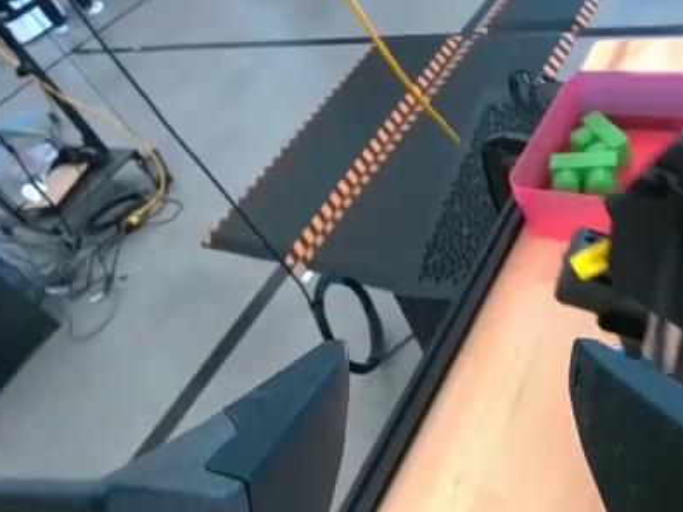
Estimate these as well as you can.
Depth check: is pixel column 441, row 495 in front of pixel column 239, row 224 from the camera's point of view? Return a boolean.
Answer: True
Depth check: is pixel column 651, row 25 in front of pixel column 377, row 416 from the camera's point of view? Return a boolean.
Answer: False
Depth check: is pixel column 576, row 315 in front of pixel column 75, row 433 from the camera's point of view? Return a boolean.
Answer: True
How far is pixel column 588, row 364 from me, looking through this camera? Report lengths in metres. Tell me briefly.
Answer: 0.09 m from the camera.
